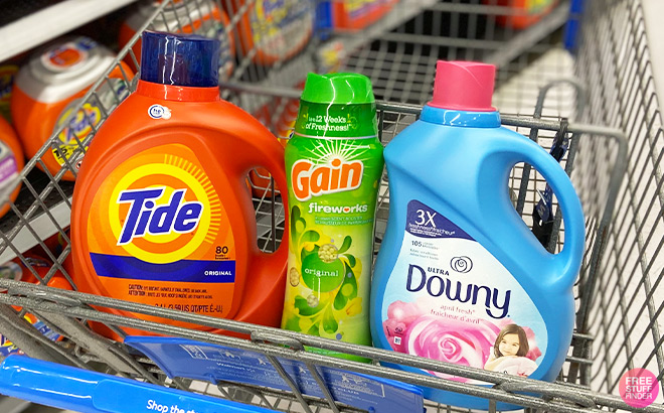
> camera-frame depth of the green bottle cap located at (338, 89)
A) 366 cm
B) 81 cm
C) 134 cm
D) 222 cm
B)
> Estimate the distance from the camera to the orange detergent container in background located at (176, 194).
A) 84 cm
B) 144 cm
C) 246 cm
A)
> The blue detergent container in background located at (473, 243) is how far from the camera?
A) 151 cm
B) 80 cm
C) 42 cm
B)
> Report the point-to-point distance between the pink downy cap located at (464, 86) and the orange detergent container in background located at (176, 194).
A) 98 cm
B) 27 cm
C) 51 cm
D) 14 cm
B)
